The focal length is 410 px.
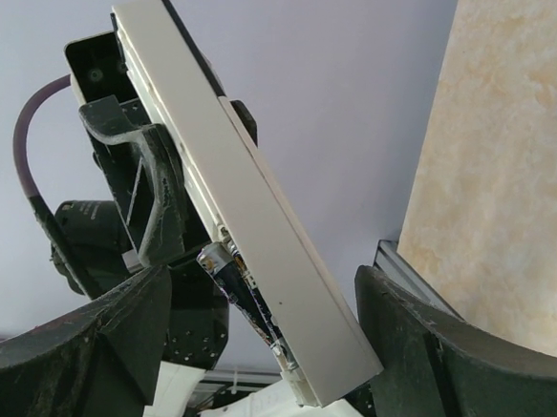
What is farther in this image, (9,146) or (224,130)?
(9,146)

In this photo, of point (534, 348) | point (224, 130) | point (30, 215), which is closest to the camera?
point (224, 130)

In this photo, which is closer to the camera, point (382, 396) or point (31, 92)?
point (382, 396)

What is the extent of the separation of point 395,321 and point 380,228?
63.5 cm

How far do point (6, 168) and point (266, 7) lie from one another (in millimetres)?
455

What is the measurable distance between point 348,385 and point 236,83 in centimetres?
56.8

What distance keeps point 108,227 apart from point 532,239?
1.218 feet

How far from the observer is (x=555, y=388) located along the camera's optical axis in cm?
4.6

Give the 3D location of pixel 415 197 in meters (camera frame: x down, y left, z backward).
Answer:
(-0.017, -0.203, -0.619)

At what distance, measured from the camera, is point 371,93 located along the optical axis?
2.122ft

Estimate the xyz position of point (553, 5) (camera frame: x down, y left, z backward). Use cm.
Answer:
(-19.2, -26.0, -39.4)

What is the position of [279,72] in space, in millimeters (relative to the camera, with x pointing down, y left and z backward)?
(-203, -1, -622)

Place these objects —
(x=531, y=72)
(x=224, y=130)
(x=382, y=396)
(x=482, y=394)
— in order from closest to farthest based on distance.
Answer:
(x=482, y=394) → (x=382, y=396) → (x=224, y=130) → (x=531, y=72)

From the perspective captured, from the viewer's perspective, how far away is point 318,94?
639 mm

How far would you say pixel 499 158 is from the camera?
446 mm

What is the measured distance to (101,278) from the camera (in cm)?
28.7

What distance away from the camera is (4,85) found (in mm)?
579

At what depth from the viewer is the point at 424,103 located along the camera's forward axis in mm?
658

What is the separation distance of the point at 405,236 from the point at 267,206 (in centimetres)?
55.1

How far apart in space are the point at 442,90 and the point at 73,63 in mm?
489

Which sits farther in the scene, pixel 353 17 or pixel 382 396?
pixel 353 17

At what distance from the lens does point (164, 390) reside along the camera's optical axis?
14.27 inches

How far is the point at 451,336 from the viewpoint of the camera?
8.4 cm
